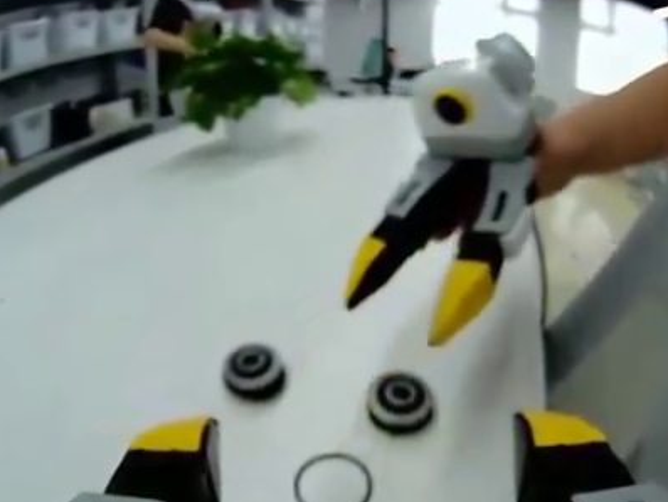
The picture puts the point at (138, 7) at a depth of 1.82 m.
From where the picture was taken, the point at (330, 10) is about 4.15 m away.
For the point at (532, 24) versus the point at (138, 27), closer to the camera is the point at (138, 27).
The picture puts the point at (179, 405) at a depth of 0.22 m.
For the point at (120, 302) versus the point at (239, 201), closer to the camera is the point at (120, 302).
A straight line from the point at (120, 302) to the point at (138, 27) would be 2.36 m long.
